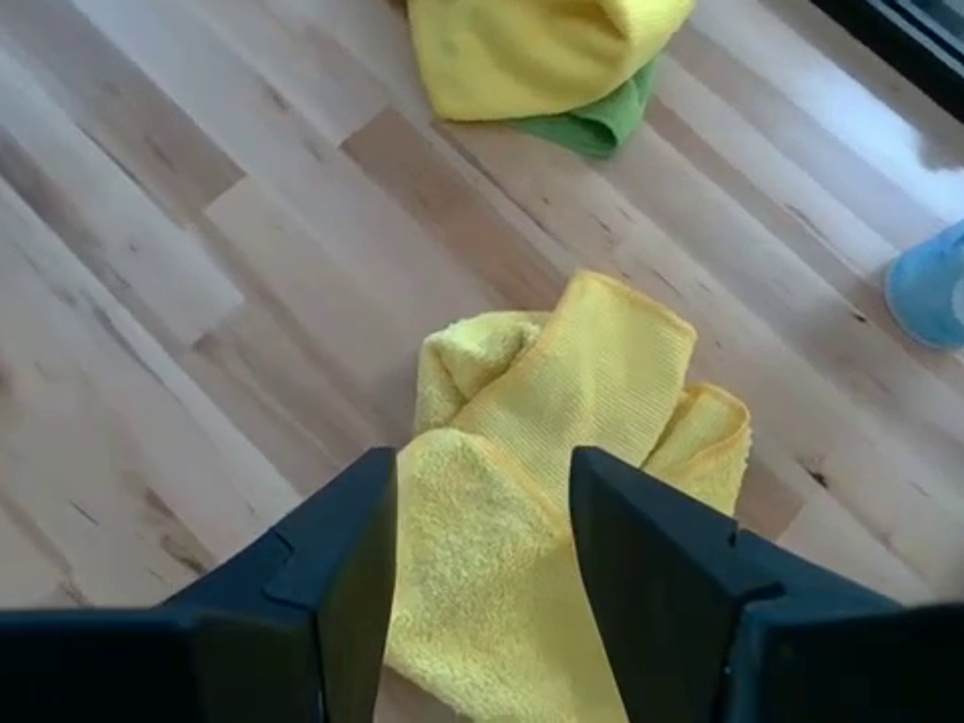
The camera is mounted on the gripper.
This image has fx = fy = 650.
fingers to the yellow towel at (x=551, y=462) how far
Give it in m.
0.180 metres.
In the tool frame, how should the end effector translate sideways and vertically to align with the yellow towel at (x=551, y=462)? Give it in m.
0.040 metres to the right, then 0.084 metres down.
